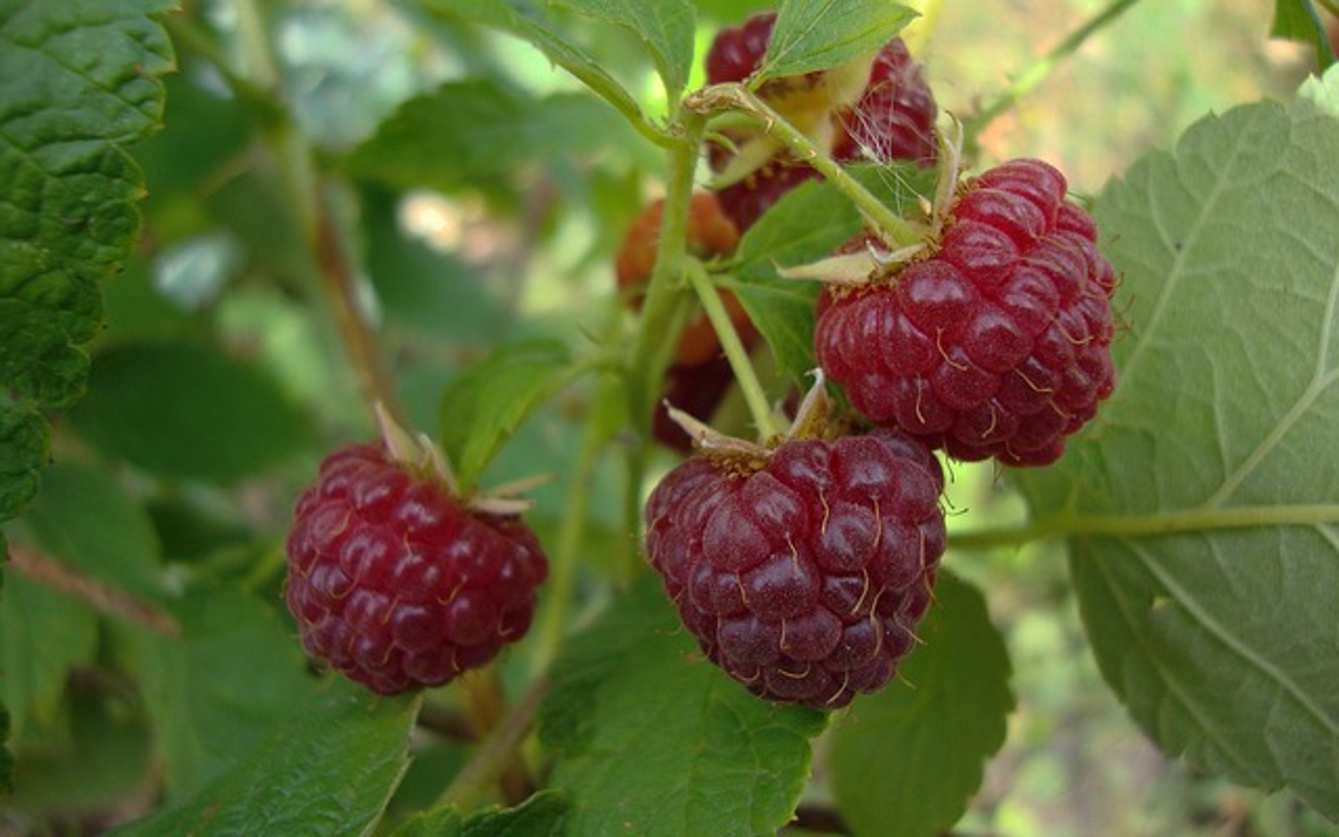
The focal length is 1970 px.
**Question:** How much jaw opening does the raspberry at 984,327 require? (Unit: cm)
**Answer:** 1.9 centimetres.

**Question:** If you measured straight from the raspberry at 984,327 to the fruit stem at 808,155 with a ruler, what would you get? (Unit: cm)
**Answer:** 1.6 centimetres.

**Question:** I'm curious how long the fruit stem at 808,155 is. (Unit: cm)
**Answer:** 1.7 centimetres.

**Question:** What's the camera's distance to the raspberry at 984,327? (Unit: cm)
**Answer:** 13.0 centimetres.

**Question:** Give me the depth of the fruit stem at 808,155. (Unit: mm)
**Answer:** 128 millimetres.

